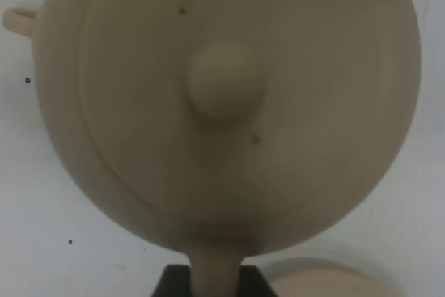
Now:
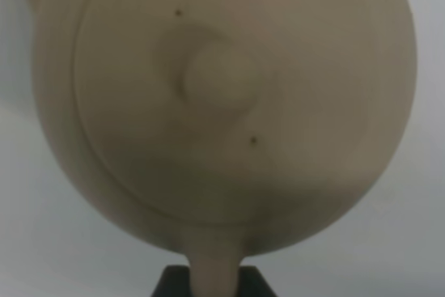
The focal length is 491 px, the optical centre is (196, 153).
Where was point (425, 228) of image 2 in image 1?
out of view
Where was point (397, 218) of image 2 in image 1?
out of view
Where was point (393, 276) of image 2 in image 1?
out of view
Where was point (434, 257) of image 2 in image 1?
out of view
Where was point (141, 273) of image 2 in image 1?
out of view
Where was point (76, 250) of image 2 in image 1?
out of view
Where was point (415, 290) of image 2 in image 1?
out of view
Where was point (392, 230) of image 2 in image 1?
out of view
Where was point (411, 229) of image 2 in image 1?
out of view
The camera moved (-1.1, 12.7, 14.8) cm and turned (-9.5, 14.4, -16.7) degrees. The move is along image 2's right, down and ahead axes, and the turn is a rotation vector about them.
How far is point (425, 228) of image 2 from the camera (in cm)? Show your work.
Same point in image 1: out of view, so can't triangulate
Estimated depth ≈ 22.4 cm
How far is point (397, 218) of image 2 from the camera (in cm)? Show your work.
Same point in image 1: out of view, so can't triangulate
Estimated depth ≈ 22.4 cm
